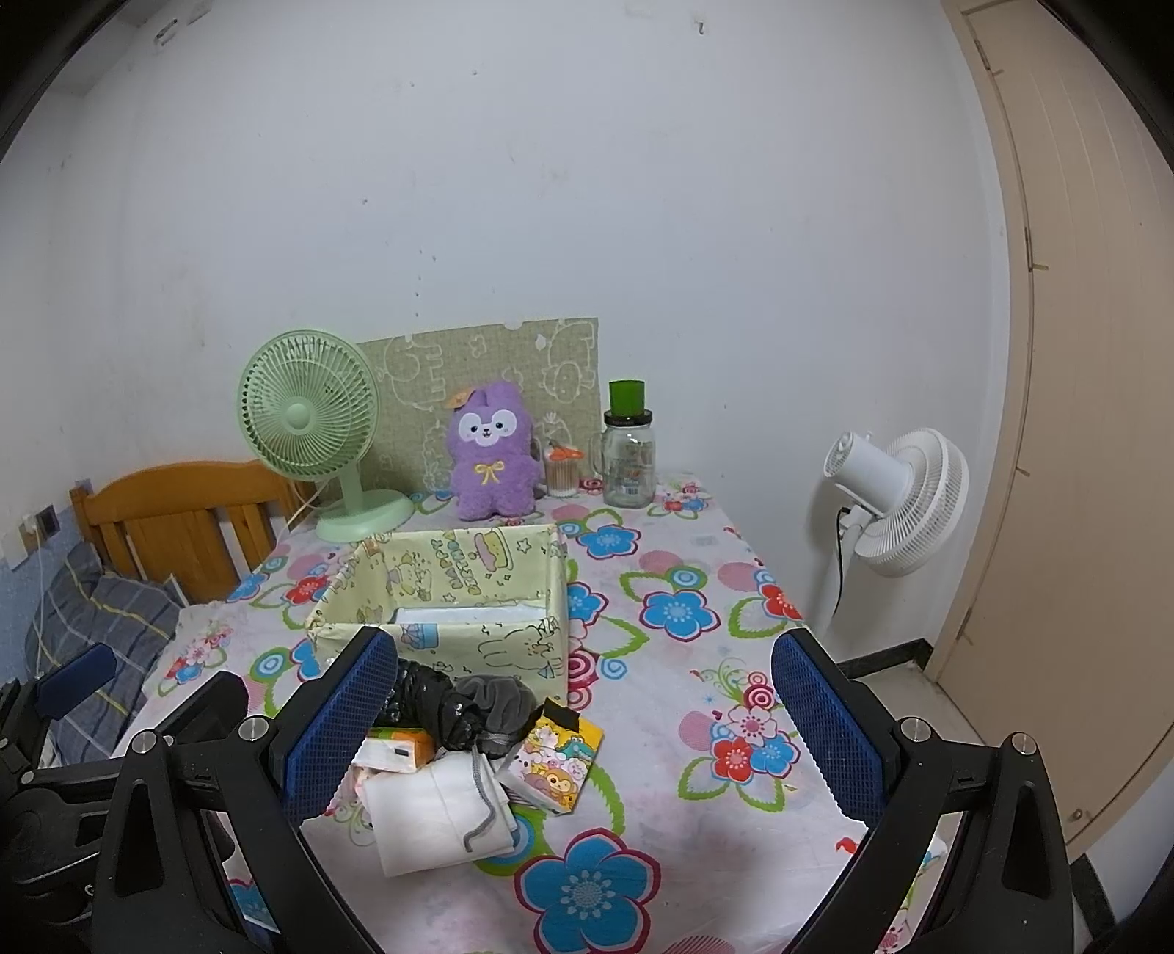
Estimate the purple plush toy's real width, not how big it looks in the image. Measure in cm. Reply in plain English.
The breadth of the purple plush toy is about 12.6 centimetres.

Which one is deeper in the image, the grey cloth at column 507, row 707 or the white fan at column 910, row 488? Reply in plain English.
In this photo, of the white fan at column 910, row 488 and the grey cloth at column 507, row 707, the more distant one is the white fan.

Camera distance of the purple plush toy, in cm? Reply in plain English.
The image puts the purple plush toy at a depth of 65.3 centimetres.

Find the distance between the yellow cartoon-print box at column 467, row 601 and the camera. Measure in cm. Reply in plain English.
From where the picture was taken, the yellow cartoon-print box at column 467, row 601 is about 44.2 centimetres away.

